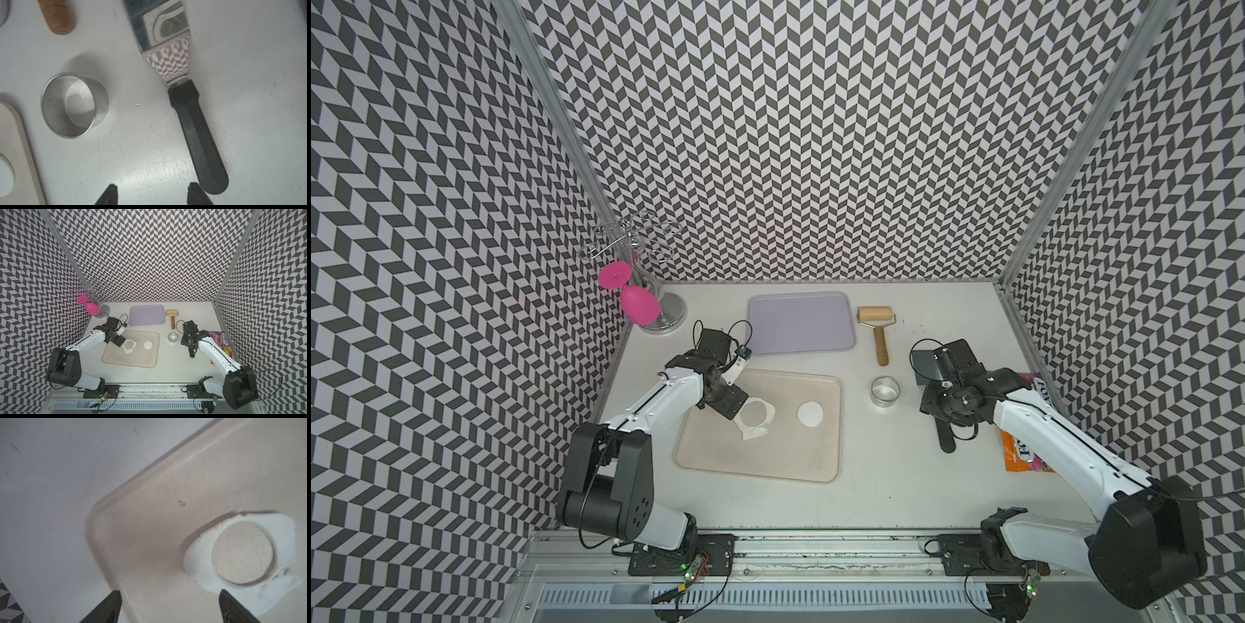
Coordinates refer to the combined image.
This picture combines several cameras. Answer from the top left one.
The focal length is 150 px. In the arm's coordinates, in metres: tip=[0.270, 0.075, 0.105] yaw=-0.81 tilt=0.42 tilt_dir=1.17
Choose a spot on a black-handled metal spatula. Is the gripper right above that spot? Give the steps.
Black-handled metal spatula: pixel (195, 127)
Where the gripper would land: (156, 140)
Error right in the picture ~ 0.043 m
Error up in the picture ~ 0.023 m
Picture right, in the arm's axes = (cos(yaw), sin(yaw)) = (cos(-0.81), sin(-0.81)) = (0.689, -0.724)
Picture up, in the arm's axes = (-sin(yaw), cos(yaw)) = (0.724, 0.689)
Move = error right * picture right + error up * picture up = 0.043 * (0.689, -0.724) + 0.023 * (0.724, 0.689) = (0.046, -0.015) m
Target = tip + move = (0.270, 0.075) + (0.046, -0.015) = (0.316, 0.060) m
Length of the move = sqrt(0.046**2 + (-0.015)**2) = 0.048 m
Lined up (within 0.02 m)? 0.048 >= 0.02, so no
